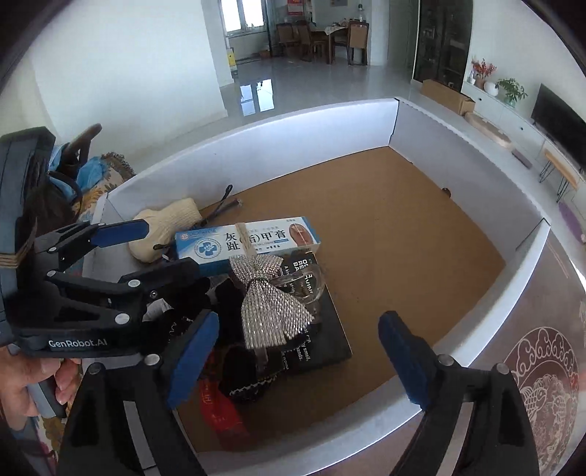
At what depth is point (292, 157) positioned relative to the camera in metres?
0.315

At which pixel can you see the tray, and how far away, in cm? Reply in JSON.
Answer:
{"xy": [421, 132], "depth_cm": 27.9}

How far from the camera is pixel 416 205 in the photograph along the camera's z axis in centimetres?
28.7

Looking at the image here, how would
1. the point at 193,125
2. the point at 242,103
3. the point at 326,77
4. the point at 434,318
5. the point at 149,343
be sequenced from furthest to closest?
1. the point at 326,77
2. the point at 242,103
3. the point at 193,125
4. the point at 434,318
5. the point at 149,343

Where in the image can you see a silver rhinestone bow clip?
(271, 311)

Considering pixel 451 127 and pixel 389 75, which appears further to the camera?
pixel 389 75

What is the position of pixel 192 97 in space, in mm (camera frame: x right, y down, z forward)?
(-816, -1201, 1312)

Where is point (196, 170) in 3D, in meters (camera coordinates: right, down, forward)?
(-0.136, -0.110, 0.269)

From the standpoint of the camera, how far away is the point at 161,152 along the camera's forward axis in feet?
4.862

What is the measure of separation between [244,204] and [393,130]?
0.284 meters

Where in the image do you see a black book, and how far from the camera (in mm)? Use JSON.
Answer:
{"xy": [325, 329], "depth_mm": 174}

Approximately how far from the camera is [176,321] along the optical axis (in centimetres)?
11.6

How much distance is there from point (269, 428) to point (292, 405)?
0.108ft

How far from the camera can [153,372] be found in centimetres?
5.8

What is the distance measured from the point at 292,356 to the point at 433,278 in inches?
7.14

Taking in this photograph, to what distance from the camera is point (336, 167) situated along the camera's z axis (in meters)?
0.339

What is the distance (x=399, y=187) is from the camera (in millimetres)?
308

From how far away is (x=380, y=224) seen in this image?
27.3 cm

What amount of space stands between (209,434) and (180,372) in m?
0.163

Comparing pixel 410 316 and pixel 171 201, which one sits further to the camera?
pixel 171 201
